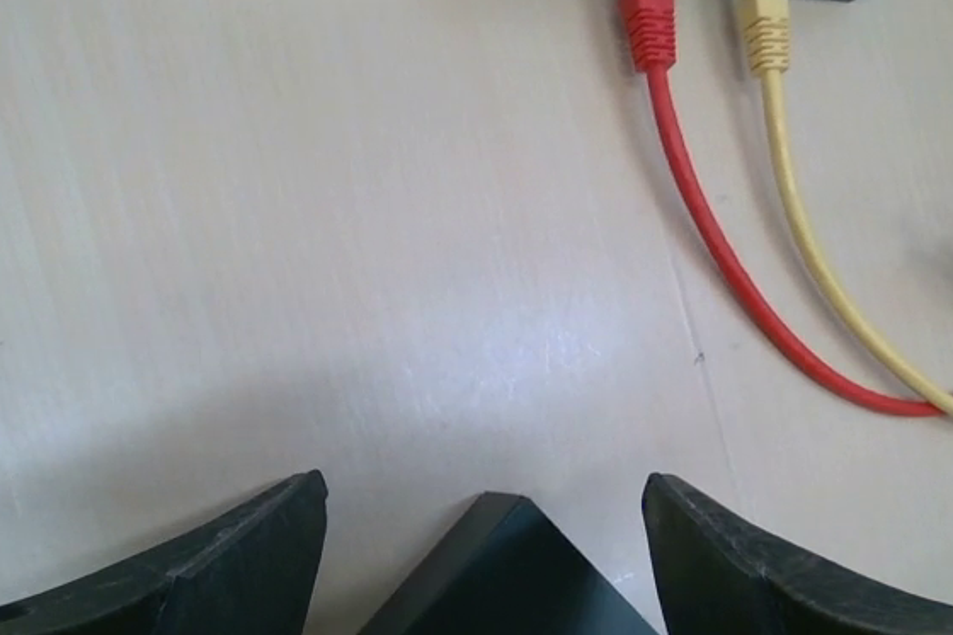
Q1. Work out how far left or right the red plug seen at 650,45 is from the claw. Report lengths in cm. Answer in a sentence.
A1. The lateral move that lines the hand up with the red plug seen at 650,45 is 4.5 centimetres to the right.

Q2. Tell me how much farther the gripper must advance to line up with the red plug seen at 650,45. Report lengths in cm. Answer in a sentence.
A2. The axial distance from the jaws to the red plug seen at 650,45 is 11.0 centimetres.

